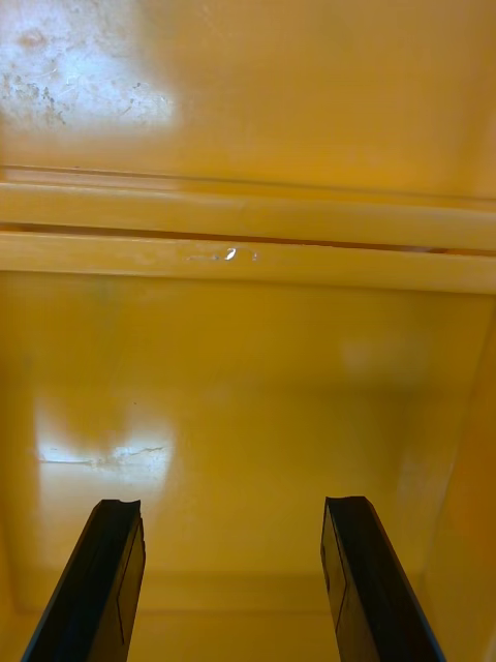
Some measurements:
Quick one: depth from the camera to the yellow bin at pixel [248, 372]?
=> About 24.2 cm.
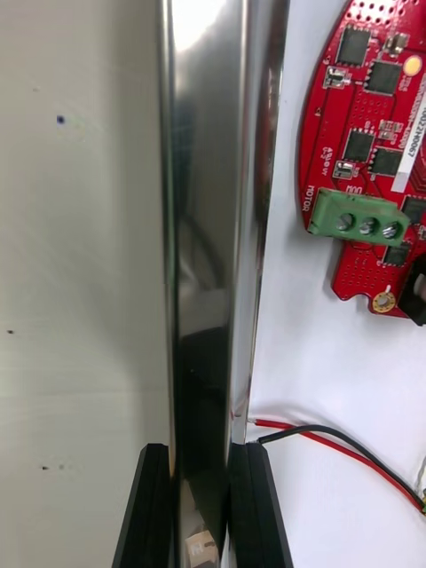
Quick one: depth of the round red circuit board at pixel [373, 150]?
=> About 9.6 cm.
